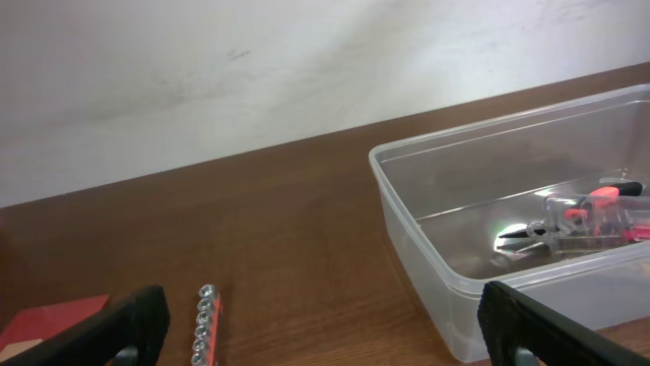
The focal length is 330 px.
Need the farther of the point at (488, 221) and the point at (21, 278) from the camera. The point at (21, 278).
Compare the depth of the point at (349, 161) and the point at (302, 289). Which is farther? The point at (349, 161).
How far off is the point at (550, 268) from whoever took this picture (centimetres)? 18.7 centimeters.
Need the closer of the point at (611, 81) and the point at (61, 101) to the camera. The point at (61, 101).
I'd like to know the distance between the point at (61, 101) and the point at (349, 161). Measure in centimetres. 47.7 centimeters.
What's the spatial distance between the point at (550, 268) and the point at (611, 81) (centimetres)? 64.7 centimeters.
Compute the norm of the vector from the point at (21, 278) to the point at (488, 221). Measure in centimetres. 56.5 centimeters.
